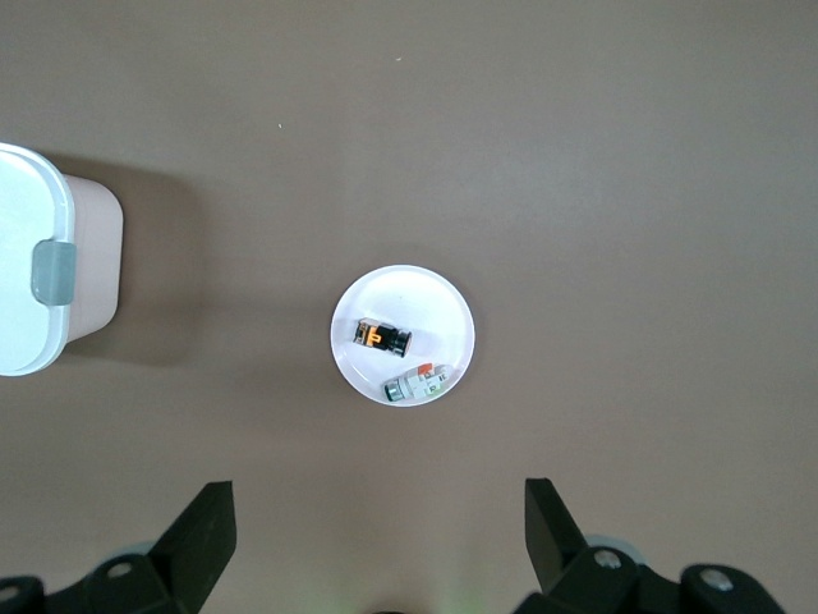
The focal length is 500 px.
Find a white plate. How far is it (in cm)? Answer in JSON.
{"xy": [407, 297], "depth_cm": 63.7}
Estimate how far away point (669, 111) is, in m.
0.59
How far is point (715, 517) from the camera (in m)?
0.67
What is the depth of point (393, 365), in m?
0.65
